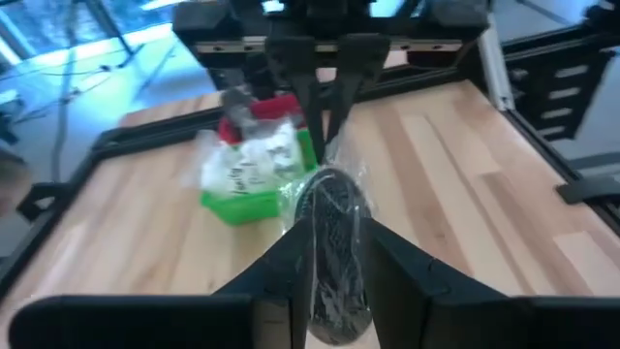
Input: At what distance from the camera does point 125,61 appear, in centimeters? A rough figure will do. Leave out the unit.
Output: 394
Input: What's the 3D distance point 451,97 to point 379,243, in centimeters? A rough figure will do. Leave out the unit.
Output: 52
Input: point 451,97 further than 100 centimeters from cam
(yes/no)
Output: No
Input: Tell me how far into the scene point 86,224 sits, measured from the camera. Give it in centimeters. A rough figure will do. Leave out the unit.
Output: 49
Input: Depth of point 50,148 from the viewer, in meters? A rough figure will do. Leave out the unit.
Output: 2.66
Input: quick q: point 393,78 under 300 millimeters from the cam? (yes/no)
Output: No
